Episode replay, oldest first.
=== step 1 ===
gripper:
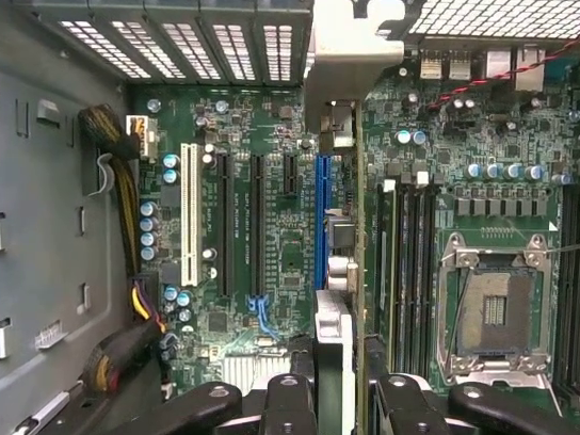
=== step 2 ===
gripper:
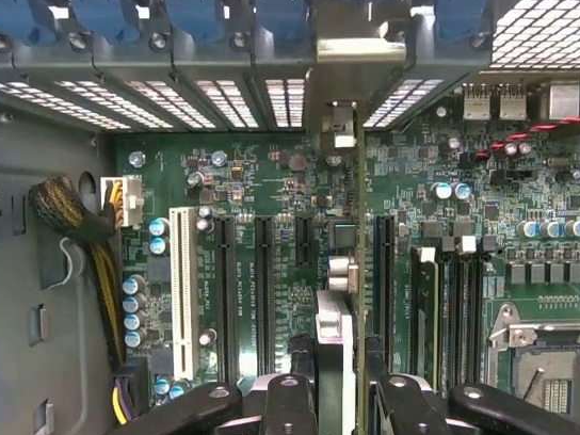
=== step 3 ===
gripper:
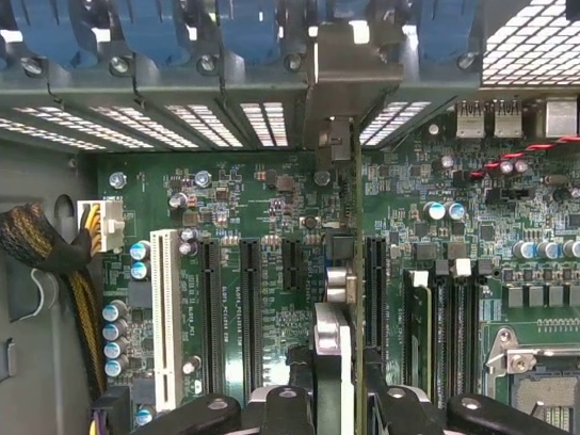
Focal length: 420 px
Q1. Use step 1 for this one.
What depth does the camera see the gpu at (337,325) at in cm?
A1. 13.4 cm

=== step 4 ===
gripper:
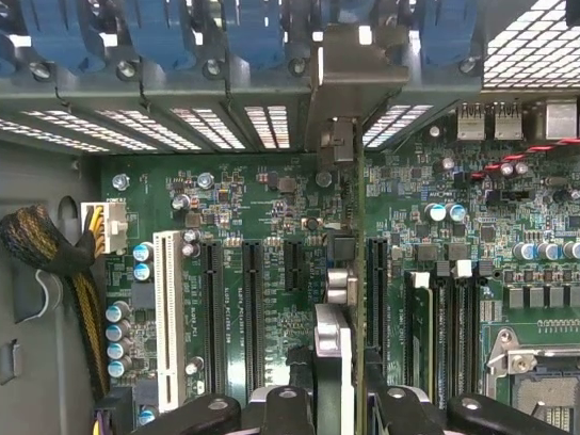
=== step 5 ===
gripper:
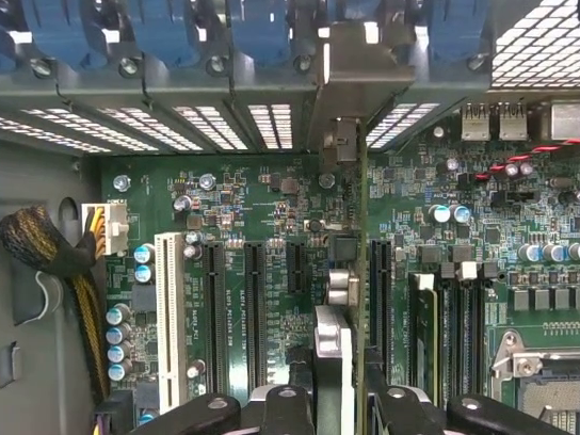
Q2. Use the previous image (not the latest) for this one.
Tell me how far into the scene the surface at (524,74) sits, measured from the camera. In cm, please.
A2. 15.4 cm

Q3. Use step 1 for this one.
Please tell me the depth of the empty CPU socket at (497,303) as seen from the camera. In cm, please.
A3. 27.2 cm

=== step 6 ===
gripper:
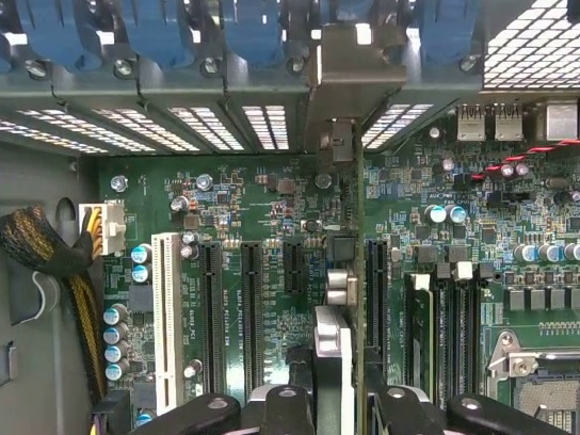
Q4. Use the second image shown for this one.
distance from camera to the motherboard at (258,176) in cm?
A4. 21.8 cm

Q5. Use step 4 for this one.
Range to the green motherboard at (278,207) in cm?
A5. 21.1 cm

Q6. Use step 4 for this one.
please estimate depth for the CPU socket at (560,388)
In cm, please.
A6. 20.8 cm

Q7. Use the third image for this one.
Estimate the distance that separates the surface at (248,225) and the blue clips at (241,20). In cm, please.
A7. 13.2 cm

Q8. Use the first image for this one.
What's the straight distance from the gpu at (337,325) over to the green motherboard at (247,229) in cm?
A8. 14.4 cm

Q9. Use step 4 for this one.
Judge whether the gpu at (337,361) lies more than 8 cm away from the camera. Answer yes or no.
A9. yes

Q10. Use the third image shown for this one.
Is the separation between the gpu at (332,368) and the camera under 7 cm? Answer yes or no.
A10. no

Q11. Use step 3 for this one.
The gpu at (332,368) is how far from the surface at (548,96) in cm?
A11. 15.0 cm

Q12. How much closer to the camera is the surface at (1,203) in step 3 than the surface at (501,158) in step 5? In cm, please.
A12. 4.8 cm

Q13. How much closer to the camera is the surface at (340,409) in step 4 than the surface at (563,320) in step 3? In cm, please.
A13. 8.2 cm

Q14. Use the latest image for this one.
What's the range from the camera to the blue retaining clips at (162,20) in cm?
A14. 8.6 cm

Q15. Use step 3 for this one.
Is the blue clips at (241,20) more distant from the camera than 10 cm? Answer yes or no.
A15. no

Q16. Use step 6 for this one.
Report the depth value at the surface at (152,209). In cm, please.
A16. 21.1 cm

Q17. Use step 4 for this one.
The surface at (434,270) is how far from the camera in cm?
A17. 19.8 cm

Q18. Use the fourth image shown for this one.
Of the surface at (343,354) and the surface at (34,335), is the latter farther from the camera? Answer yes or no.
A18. yes

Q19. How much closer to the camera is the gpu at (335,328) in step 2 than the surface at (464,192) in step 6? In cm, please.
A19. 7.6 cm

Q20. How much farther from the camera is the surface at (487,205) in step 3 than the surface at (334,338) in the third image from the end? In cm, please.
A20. 7.8 cm

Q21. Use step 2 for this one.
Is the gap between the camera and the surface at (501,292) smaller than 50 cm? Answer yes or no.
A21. yes

